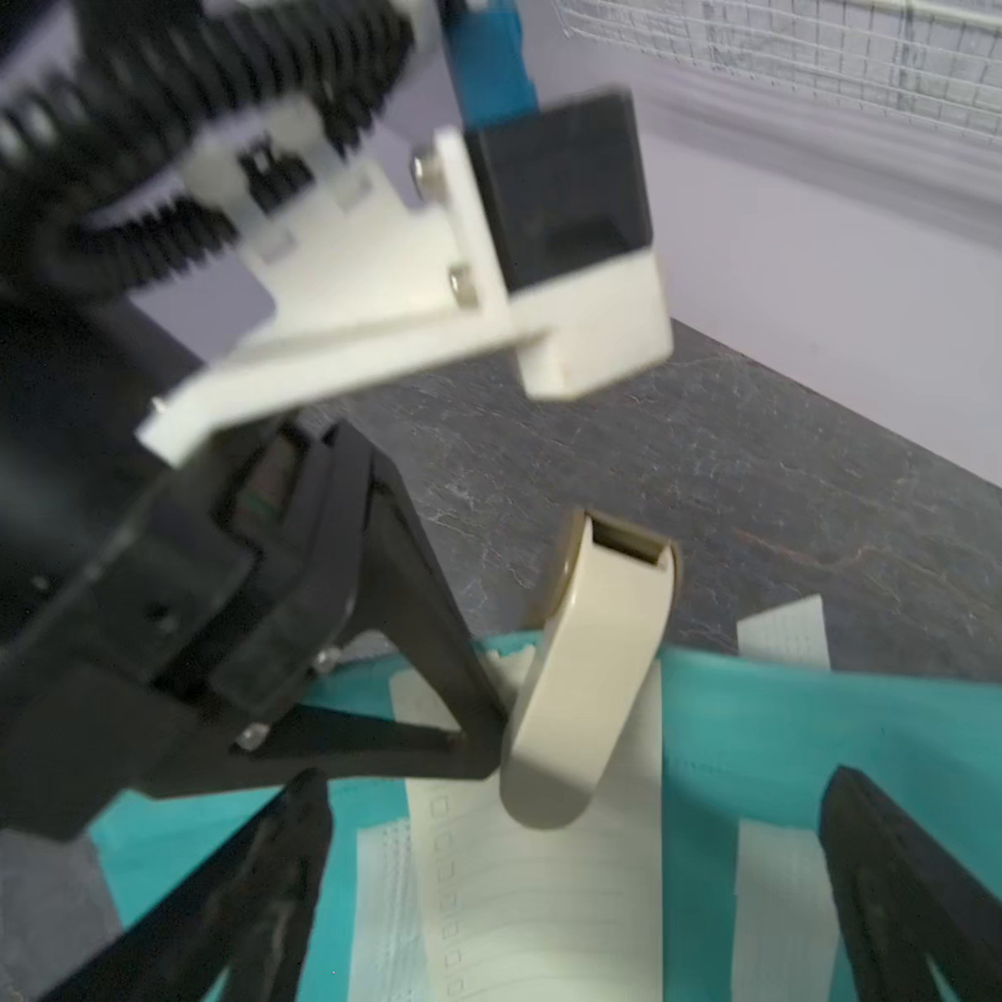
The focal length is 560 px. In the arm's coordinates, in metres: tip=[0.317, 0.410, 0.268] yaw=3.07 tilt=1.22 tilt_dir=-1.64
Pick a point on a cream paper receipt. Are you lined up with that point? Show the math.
Cream paper receipt: at (549, 903)
Where the gripper would land if lowered straight down: (574, 974)
Offset right in the picture: about -0.007 m
Offset up in the picture: about -0.001 m
Picture right, in the arm's axes = (cos(yaw), sin(yaw)) = (cos(3.07), sin(3.07)) = (-0.997, 0.072)
Picture up, in the arm's axes = (-sin(yaw), cos(yaw)) = (-0.072, -0.997)
Move = offset right * picture right + offset up * picture up = -0.007 * (-0.997, 0.072) + (-0.001) * (-0.072, -0.997) = (0.007, 0.000) m
New position = tip + move = (0.317, 0.410) + (0.007, 0.000) = (0.324, 0.410) m
Length of the move = sqrt(0.007^2 + 0.000^2) = 0.007 m
Lined up (within 0.02 m)? 0.007 < 0.02, so yes
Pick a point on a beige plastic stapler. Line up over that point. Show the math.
Beige plastic stapler: at (589, 685)
Where the gripper would land if lowered straight down: (574, 974)
Offset right in the picture: about 0.003 m
Offset up in the picture: about 0.028 m
Picture right, in the arm's axes = (cos(yaw), sin(yaw)) = (cos(3.07), sin(3.07)) = (-0.997, 0.072)
Picture up, in the arm's axes = (-sin(yaw), cos(yaw)) = (-0.072, -0.997)
Move = offset right * picture right + offset up * picture up = 0.003 * (-0.997, 0.072) + 0.028 * (-0.072, -0.997) = (-0.005, -0.028) m
New position = tip + move = (0.317, 0.410) + (-0.005, -0.028) = (0.312, 0.382) m
Length of the move = sqrt((-0.005)^2 + (-0.028)^2) = 0.028 m
Already lined up (within 0.02 m)? 0.028 >= 0.02, so no
